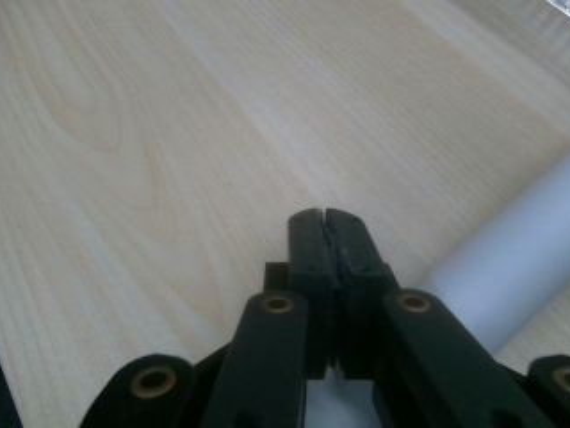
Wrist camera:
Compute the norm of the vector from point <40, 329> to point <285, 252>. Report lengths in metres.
around 0.081 m
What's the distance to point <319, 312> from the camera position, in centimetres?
around 7.6 cm
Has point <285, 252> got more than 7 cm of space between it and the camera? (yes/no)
yes
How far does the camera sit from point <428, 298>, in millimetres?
around 71 mm
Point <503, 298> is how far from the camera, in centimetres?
around 8.8 cm
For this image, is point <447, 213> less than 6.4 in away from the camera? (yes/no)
yes
